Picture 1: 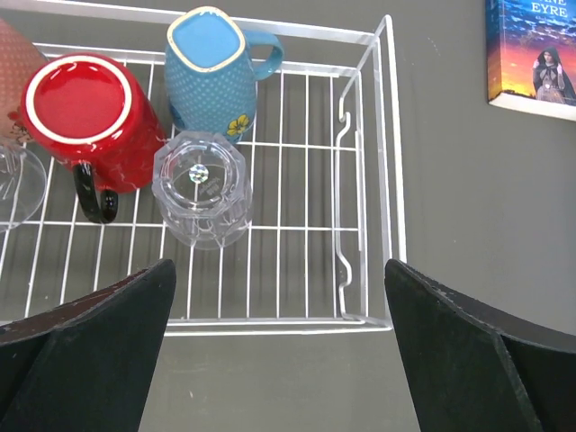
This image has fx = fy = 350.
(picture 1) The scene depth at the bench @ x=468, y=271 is three hundred ninety-nine millimetres.
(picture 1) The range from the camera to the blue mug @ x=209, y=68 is two hundred forty-six millimetres.
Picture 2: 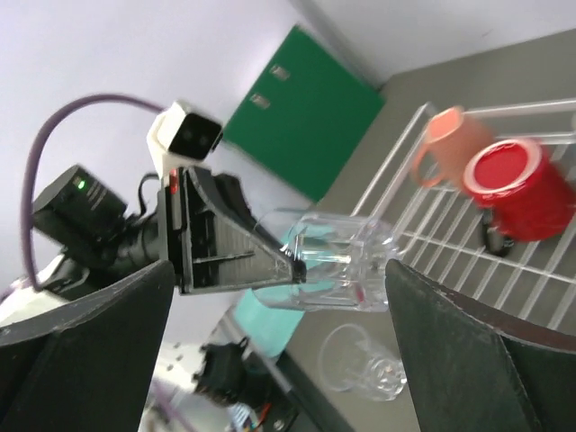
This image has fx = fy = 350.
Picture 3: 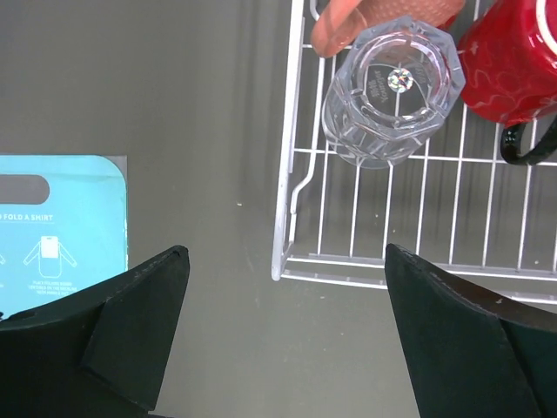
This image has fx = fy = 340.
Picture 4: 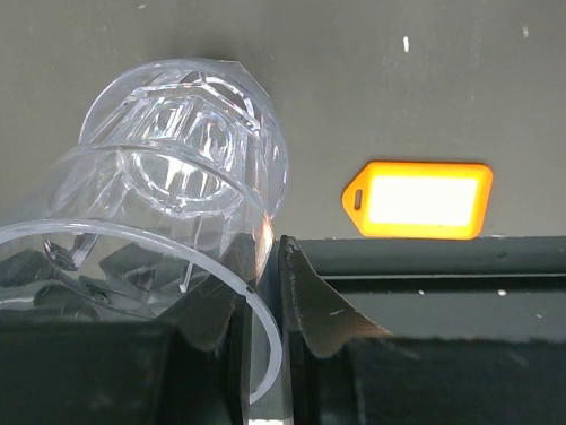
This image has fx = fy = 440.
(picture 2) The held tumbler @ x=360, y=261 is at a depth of two hundred twenty-three millimetres.
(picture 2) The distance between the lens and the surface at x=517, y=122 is five hundred forty-one millimetres.
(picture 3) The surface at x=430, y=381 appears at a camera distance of one hundred one millimetres.
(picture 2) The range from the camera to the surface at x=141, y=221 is three hundred thirteen millimetres.
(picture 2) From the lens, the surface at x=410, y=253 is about five hundred sixty-four millimetres away.
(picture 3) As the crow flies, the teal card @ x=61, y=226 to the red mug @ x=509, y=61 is four hundred nine millimetres.
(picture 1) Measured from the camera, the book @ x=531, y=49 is four hundred forty-nine millimetres away.
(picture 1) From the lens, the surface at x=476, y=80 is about four hundred fifty-eight millimetres away.
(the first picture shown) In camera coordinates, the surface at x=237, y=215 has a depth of two hundred seventy-two millimetres.
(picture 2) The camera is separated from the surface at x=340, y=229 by two hundred thirty-seven millimetres.
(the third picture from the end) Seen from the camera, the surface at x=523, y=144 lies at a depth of three hundred fifty-nine millimetres.
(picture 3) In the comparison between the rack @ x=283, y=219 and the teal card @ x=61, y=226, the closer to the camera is the rack.
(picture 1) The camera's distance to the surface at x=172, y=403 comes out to three hundred thirty millimetres.
